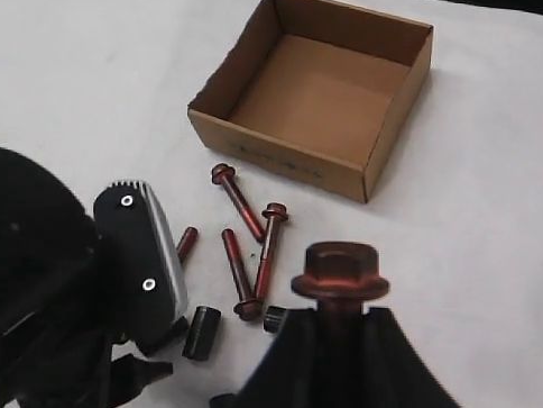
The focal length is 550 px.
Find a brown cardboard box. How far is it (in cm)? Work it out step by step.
Pixel: (276, 159)
Endpoints: (227, 53), (407, 119)
Size in pixels = sqrt((407 - 227)^2 + (119 - 53)^2) = 192 px
Real size ≈ 15.6 cm
Distance = focal length * real size / size in pixels = 550 * 15.6 / 192 = 44.7 cm
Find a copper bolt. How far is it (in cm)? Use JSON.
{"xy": [339, 272], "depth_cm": 10.6}
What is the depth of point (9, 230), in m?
0.18
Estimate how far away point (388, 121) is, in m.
0.41
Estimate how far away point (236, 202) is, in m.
0.42
